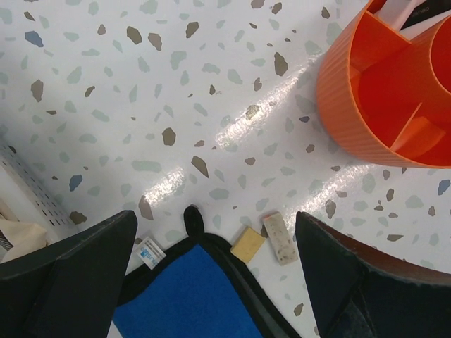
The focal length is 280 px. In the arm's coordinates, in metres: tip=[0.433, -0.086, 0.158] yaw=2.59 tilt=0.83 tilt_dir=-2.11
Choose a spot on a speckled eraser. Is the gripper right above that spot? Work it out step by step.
Speckled eraser: pixel (279, 236)
Spot straight below the gripper: (221, 193)
Gap right in the image ≈ 0.061 m
Gap up in the image ≈ -0.044 m
Image right, in the arm's axes = (cos(yaw), sin(yaw)) = (cos(2.59), sin(2.59)) = (-0.852, 0.524)
Image up, in the arm's axes = (-sin(yaw), cos(yaw)) = (-0.524, -0.852)
Move = gap right × image right + gap up × image up = 0.061 × (-0.852, 0.524) + (-0.044) × (-0.524, -0.852) = (-0.029, 0.069) m
Goal = tip + move = (0.433, -0.086) + (-0.029, 0.069) = (0.404, -0.017) m
Distance to move = √((-0.029)² + 0.069²) = 0.075 m
Lined up (within 0.02 m)? 0.075 ≥ 0.02, so no
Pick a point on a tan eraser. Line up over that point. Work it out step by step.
Tan eraser: pixel (249, 242)
Spot straight below the gripper: (221, 193)
Gap right in the image ≈ 0.030 m
Gap up in the image ≈ -0.049 m
Image right, in the arm's axes = (cos(yaw), sin(yaw)) = (cos(2.59), sin(2.59)) = (-0.852, 0.524)
Image up, in the arm's axes = (-sin(yaw), cos(yaw)) = (-0.524, -0.852)
Move = gap right × image right + gap up × image up = 0.030 × (-0.852, 0.524) + (-0.049) × (-0.524, -0.852) = (0.000, 0.057) m
Goal = tip + move = (0.433, -0.086) + (0.000, 0.057) = (0.433, -0.029) m
Distance to move = √(0.000² + 0.057²) = 0.057 m
Lined up before moving (within 0.02 m)? 0.057 ≥ 0.02, so no
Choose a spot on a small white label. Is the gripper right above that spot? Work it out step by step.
Small white label: pixel (149, 253)
Spot straight below the gripper: (221, 193)
Gap right in the image ≈ -0.074 m
Gap up in the image ≈ -0.062 m
Image right, in the arm's axes = (cos(yaw), sin(yaw)) = (cos(2.59), sin(2.59)) = (-0.852, 0.524)
Image up, in the arm's axes = (-sin(yaw), cos(yaw)) = (-0.524, -0.852)
Move = gap right × image right + gap up × image up = -0.074 × (-0.852, 0.524) + (-0.062) × (-0.524, -0.852) = (0.096, 0.014) m
Goal = tip + move = (0.433, -0.086) + (0.096, 0.014) = (0.529, -0.072) m
Distance to move = √(0.096² + 0.014²) = 0.097 m
Lined up (within 0.02 m)? 0.097 ≥ 0.02, so no
